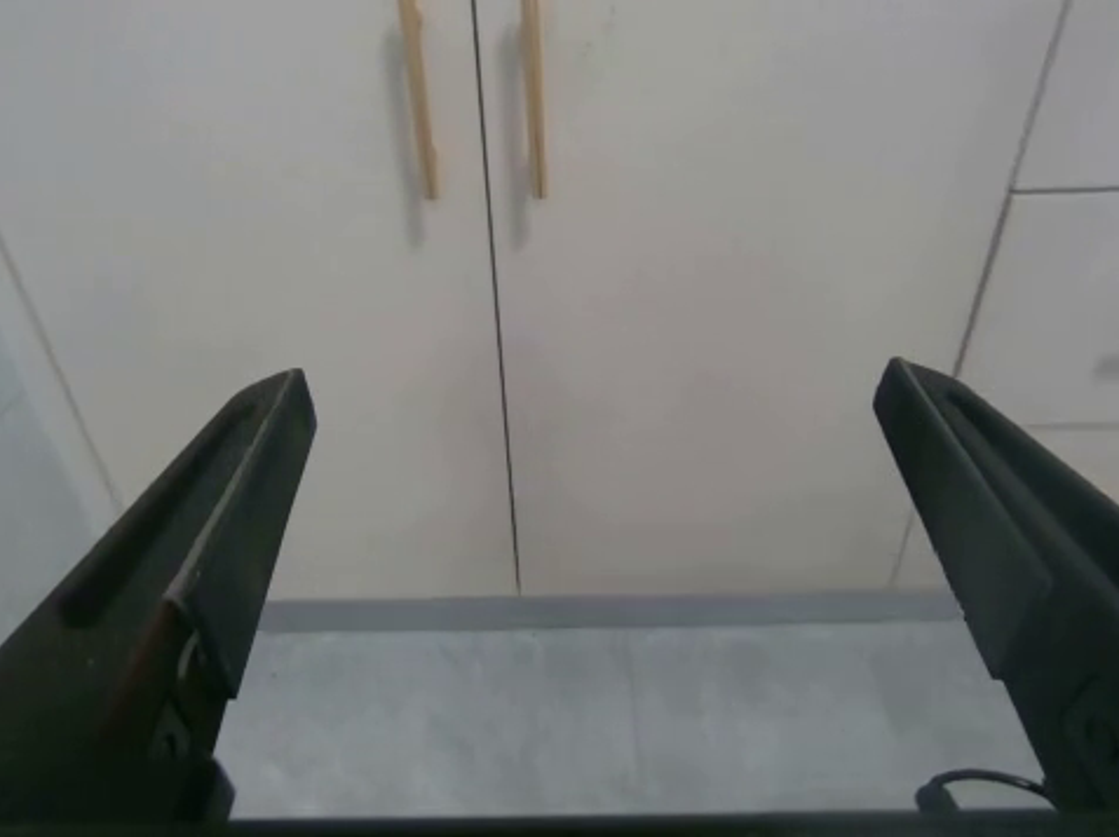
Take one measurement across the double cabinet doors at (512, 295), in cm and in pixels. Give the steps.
Physical span ≈ 78.7 cm
Edge pixels: (26, 295), (974, 295)
Apparent span = 974 − 26 = 948 px
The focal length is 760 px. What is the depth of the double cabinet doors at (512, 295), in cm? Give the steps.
Depth = focal length × physical span / apparent span = 760 × 78.7 / 948 = 63.1 cm
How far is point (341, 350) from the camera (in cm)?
65.8
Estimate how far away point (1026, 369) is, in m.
0.676
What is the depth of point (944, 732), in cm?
81.8
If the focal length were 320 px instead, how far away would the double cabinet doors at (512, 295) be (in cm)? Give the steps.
Depth = focal length × physical span / apparent span = 320 × 78.7 / 948 = 26.6 cm
